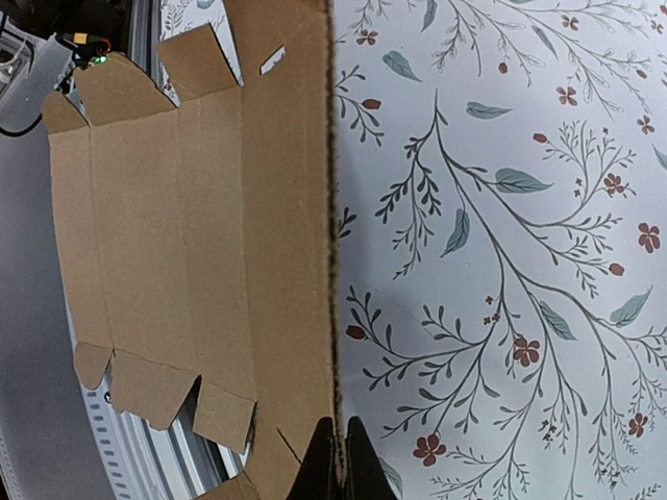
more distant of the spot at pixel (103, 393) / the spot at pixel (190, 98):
the spot at pixel (103, 393)
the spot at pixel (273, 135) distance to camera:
5.1 inches
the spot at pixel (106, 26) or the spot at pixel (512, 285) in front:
the spot at pixel (512, 285)
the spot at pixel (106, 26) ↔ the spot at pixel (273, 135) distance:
13.5 inches
